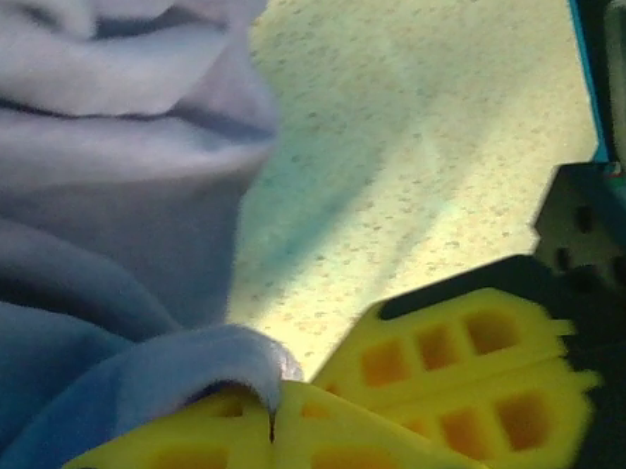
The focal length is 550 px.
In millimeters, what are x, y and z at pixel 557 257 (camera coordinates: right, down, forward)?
(63, 6, 147)

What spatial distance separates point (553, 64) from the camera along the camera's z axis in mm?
433

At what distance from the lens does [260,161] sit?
0.499 feet

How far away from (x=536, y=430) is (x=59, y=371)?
0.304 ft

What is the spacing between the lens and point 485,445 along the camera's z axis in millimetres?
107

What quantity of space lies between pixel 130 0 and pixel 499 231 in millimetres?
289

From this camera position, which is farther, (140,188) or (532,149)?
(532,149)

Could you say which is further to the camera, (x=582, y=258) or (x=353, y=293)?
(x=353, y=293)

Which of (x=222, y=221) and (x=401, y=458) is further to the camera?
(x=222, y=221)

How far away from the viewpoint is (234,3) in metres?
0.148

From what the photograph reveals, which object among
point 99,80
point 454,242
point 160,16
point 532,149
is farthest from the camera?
point 532,149

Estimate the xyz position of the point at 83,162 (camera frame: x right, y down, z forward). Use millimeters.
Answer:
(-48, -15, 110)

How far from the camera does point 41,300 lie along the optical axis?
11.7 cm

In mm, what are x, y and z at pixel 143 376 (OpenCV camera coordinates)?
(-27, 23, 86)

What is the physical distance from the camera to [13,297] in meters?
0.113

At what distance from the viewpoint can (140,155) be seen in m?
0.119

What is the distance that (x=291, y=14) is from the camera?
20.8 cm

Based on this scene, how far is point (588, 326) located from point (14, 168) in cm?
11.8

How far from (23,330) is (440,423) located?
82 mm

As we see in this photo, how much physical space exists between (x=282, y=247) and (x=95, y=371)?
0.109m

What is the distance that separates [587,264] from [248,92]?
0.096 meters

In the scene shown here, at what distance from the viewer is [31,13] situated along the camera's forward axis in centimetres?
7.4

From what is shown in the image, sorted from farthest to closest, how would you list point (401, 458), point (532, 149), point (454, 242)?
point (532, 149) > point (454, 242) > point (401, 458)
